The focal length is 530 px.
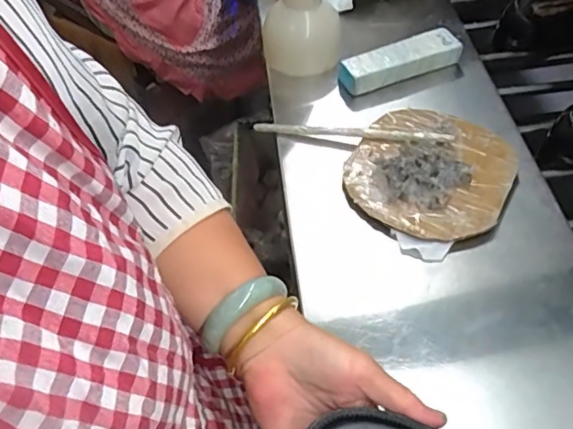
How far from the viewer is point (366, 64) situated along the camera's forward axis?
22.42 inches

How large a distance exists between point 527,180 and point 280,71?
0.288m

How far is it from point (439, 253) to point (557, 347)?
0.111m

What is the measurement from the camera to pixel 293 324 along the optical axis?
0.351 metres

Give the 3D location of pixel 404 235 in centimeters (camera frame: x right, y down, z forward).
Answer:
(10.2, 1.8, 45.6)

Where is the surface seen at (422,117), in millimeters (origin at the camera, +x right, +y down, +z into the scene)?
(137, -97, 535)

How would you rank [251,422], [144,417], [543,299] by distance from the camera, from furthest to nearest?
[251,422] > [543,299] > [144,417]

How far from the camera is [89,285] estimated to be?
0.229 m

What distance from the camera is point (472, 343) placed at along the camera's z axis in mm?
413

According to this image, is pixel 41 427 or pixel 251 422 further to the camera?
pixel 251 422

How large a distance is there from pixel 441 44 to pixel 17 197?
50.2 centimetres

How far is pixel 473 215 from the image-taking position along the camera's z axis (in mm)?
459

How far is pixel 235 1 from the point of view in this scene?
108.0 centimetres

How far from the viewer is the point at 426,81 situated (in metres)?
0.612

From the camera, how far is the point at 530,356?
0.402m

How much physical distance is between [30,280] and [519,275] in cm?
37.0

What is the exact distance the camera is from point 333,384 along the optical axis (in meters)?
0.330

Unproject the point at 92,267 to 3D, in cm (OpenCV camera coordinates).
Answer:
(-8.3, 2.3, 22.7)

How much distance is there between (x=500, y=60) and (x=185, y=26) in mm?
635

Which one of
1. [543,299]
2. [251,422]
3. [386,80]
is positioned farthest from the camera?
[386,80]

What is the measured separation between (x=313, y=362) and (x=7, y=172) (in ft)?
0.690

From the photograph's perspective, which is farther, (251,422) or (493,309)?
(251,422)

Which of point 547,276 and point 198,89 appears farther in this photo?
point 198,89
